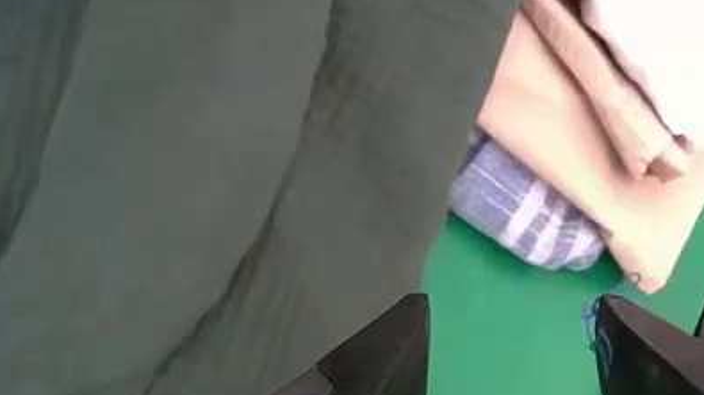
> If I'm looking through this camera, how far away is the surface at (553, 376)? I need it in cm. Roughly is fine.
~24 cm.
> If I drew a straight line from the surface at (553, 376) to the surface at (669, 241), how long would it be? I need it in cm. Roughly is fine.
~8 cm.
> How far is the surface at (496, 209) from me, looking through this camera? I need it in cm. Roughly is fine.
~24 cm.
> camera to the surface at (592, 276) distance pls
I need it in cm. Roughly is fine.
~27 cm.
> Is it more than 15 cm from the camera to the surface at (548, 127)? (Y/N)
Y.
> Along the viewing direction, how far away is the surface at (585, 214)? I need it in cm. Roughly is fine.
~24 cm.
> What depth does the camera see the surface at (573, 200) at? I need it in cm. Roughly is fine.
~23 cm.
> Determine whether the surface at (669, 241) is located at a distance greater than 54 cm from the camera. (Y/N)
N.
